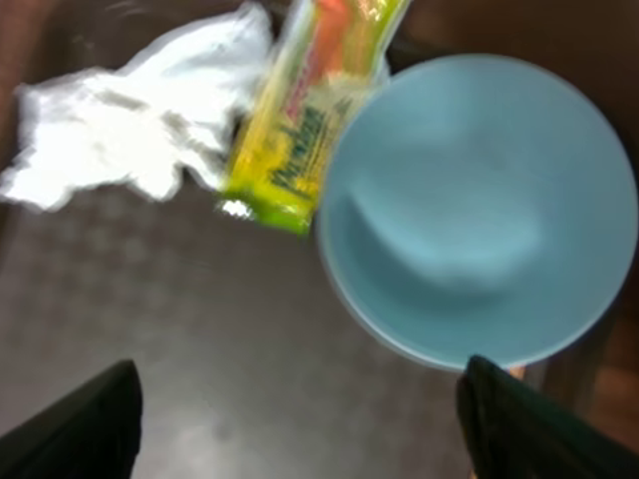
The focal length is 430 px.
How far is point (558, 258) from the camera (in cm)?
18.4
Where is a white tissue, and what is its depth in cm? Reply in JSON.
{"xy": [124, 125], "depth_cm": 19.6}
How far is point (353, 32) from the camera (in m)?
0.19
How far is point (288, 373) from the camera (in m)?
0.21
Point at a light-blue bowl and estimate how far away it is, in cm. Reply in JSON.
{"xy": [478, 213], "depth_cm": 20.5}
